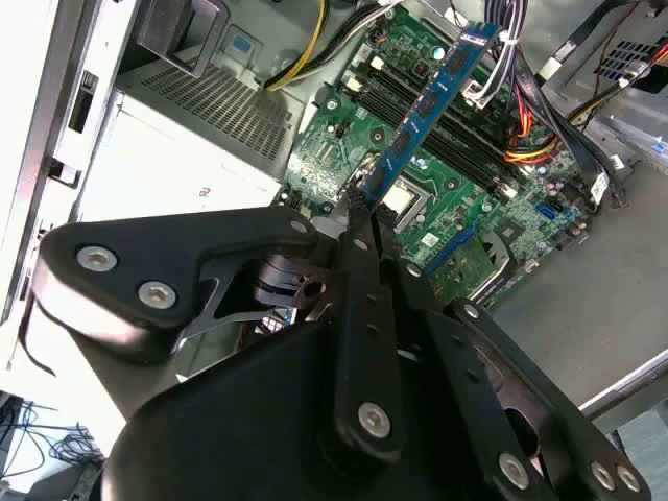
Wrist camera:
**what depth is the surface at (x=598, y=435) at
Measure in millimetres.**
92 mm

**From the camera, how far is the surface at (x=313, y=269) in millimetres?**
114 mm

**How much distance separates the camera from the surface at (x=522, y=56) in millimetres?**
242 mm

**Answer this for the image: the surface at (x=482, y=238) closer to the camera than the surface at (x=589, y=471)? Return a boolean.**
false

